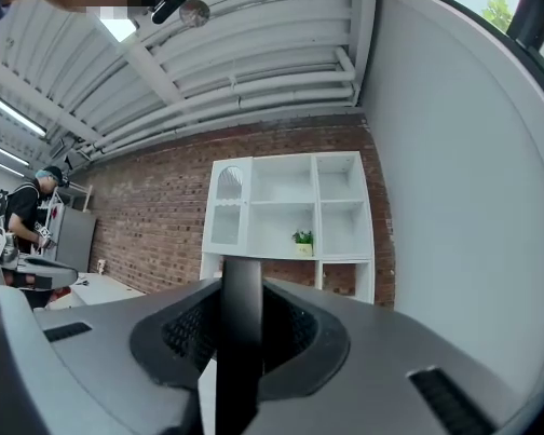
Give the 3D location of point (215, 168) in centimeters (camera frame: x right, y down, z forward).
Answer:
(-39.6, -34.3, 107.0)

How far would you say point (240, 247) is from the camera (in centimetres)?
92.8

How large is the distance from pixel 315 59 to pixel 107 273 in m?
3.28

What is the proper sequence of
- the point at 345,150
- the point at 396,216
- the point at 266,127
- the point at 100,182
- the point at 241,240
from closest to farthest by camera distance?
the point at 241,240 < the point at 396,216 < the point at 345,150 < the point at 266,127 < the point at 100,182

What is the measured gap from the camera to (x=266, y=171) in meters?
1.19

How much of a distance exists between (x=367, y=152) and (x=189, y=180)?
1.66m

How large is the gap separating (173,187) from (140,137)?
2.912 feet

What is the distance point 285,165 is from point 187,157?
3.709 feet

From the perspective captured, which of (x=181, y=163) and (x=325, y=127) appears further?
(x=181, y=163)

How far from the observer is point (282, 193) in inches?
47.80

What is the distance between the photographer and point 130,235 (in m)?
1.46

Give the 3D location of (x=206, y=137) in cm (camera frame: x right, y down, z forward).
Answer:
(-69.8, -87.3, 155.4)

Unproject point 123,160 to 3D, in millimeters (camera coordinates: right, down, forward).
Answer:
(-2248, -843, 1778)

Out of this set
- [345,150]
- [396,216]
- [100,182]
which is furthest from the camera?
[100,182]

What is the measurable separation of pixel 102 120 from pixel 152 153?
1.21 meters

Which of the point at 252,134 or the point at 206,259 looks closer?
the point at 206,259

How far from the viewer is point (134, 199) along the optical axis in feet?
5.11

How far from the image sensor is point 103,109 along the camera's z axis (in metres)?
1.24

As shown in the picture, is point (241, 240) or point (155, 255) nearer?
point (241, 240)

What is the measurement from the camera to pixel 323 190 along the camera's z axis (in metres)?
1.18

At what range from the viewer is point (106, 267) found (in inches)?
56.38

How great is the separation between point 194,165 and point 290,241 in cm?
120.0

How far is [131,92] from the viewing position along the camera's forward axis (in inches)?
45.62
